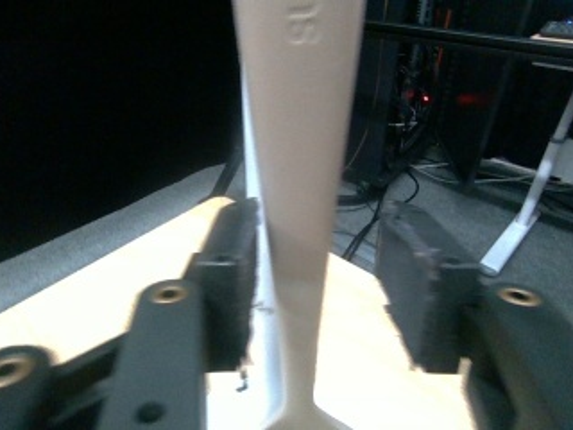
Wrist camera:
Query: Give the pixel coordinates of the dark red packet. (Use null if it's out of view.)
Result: null
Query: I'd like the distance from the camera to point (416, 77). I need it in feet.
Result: Depth: 5.8 feet.
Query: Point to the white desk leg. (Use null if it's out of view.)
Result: (530, 205)
